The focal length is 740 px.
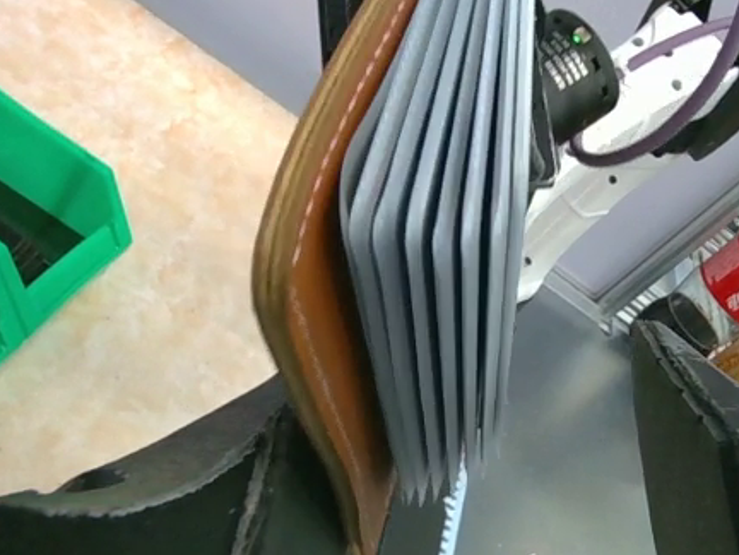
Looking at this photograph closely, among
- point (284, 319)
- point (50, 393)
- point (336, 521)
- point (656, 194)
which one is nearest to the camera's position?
point (284, 319)

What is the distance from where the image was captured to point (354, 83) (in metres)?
0.088

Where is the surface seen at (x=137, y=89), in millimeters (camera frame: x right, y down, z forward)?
(-229, -190, 784)

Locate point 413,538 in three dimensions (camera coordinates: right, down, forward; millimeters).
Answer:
(38, 215, 623)

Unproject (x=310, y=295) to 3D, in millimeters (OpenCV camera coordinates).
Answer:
(-6, 2, 81)

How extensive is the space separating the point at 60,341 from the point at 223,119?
339 millimetres

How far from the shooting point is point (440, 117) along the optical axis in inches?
3.38

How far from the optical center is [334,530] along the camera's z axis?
0.121 metres

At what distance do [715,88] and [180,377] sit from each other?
17.47 inches

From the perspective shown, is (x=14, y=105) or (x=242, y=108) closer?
(x=14, y=105)

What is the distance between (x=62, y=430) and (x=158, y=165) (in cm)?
28.8

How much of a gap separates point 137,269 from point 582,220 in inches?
14.48

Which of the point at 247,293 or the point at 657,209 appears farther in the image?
the point at 657,209

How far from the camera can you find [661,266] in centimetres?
95.7

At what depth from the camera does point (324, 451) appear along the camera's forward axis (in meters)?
0.095

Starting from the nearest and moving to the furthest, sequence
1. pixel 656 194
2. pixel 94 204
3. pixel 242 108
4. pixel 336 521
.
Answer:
pixel 336 521
pixel 94 204
pixel 242 108
pixel 656 194

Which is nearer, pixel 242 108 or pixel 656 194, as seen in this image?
pixel 242 108

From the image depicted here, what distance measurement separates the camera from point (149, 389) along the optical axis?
588 mm

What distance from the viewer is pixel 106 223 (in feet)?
1.968

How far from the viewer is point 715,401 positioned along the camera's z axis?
0.095 metres

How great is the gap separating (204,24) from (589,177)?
1.822 feet

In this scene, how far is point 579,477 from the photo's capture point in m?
0.778
